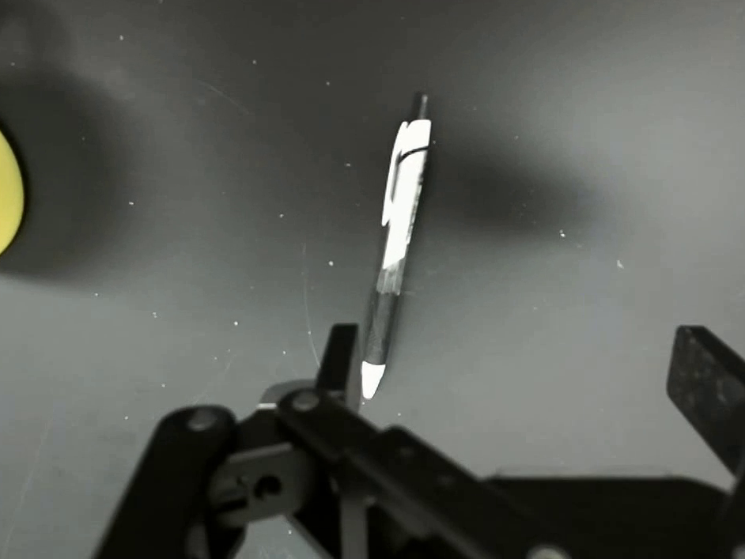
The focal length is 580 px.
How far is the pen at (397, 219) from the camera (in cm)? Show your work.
True size ≈ 14.2 cm
Endpoints: (365, 398), (420, 95)
Size in pixels = sqrt((420 - 365)^2 + (398 - 95)^2) = 308 px
Depth = focal length * true size / size in pixels = 580 * 14.2 / 308 = 26.7 cm
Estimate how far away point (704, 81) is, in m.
0.236
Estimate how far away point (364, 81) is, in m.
0.244
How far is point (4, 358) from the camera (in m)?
0.293
